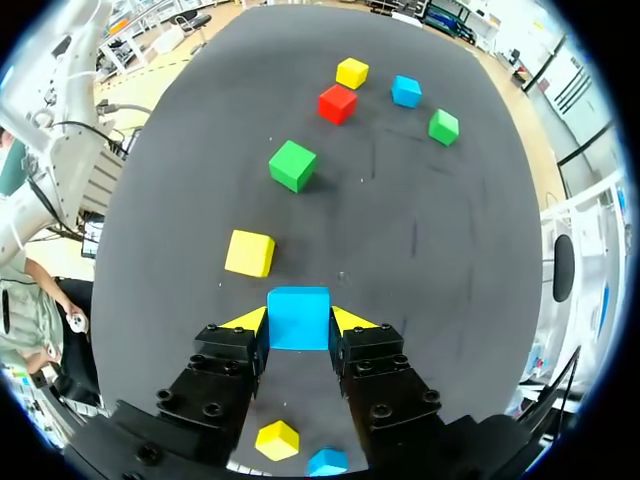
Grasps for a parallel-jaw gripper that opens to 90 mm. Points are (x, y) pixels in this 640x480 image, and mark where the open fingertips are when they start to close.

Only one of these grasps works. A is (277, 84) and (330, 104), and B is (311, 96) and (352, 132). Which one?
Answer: B

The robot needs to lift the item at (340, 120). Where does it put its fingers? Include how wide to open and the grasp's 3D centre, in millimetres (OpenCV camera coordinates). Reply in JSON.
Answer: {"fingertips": [[306, 98], [367, 125]], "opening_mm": 78, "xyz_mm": [33, -138, 207]}

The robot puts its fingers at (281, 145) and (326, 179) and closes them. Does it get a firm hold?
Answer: Yes

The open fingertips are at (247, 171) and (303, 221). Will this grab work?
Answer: No

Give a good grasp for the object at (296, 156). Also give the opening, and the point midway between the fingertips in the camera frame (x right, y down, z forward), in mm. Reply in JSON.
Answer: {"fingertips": [[267, 157], [323, 186]], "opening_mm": 63, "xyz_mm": [-12, -58, 190]}

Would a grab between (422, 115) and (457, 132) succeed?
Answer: Yes

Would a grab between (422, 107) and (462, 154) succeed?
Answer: Yes

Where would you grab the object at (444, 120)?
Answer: [[423, 120], [457, 140]]

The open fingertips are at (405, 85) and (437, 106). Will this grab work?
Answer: No

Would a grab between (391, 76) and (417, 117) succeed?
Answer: Yes

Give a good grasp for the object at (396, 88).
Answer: [[378, 90], [426, 100]]

